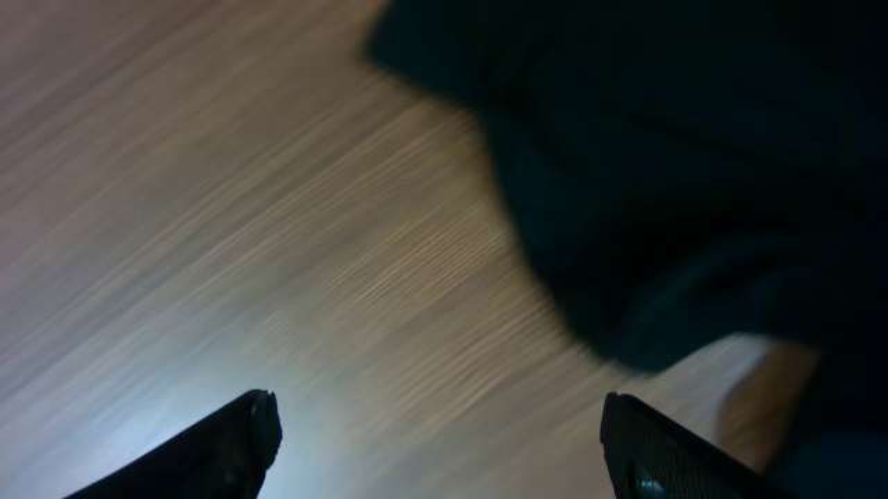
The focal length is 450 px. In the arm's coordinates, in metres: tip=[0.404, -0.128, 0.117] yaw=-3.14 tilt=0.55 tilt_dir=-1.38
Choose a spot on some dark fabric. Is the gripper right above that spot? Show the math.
Dark fabric: at (683, 115)
Spot straight below the gripper: (470, 348)
Error right in the picture: about 0.102 m
Error up in the picture: about 0.112 m
Picture right, in the arm's axes = (cos(yaw), sin(yaw)) = (cos(-3.14), sin(-3.14)) = (-1.000, -0.002)
Picture up, in the arm's axes = (-sin(yaw), cos(yaw)) = (0.002, -1.000)
Move = error right * picture right + error up * picture up = 0.102 * (-1.000, -0.002) + 0.112 * (0.002, -1.000) = (-0.102, -0.112) m
Goal = tip + move = (0.404, -0.128) + (-0.102, -0.112) = (0.302, -0.240) m
Length of the move = sqrt((-0.102)^2 + (-0.112)^2) = 0.151 m
Lined up (within 0.02 m)? 0.151 >= 0.02, so no
